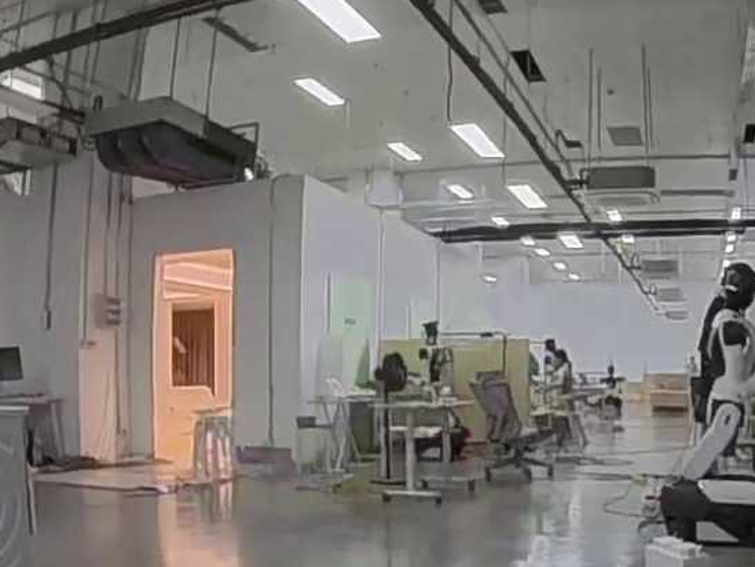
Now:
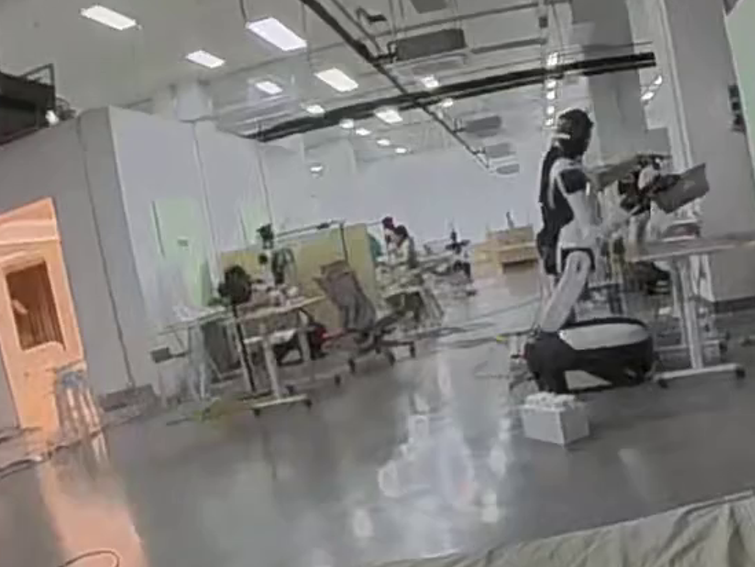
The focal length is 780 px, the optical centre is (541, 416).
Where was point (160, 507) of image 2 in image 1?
[269, 564]
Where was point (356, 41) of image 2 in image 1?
[551, 162]
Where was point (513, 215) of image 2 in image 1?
[673, 361]
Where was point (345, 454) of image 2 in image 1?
[462, 558]
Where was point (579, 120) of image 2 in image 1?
[747, 274]
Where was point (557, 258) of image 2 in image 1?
[708, 407]
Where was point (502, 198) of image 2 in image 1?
[665, 342]
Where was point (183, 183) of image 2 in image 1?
[361, 264]
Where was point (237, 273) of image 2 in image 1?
[395, 361]
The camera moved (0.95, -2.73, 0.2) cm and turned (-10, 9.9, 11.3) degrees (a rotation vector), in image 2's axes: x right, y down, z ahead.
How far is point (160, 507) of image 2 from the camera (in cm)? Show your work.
Match in image 1: (269, 564)
Lens distortion: too large to triangulate
Depth ≈ 373.8 cm
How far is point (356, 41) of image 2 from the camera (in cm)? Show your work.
Match in image 1: (551, 162)
Lens distortion: too large to triangulate
Depth ≈ 733.1 cm
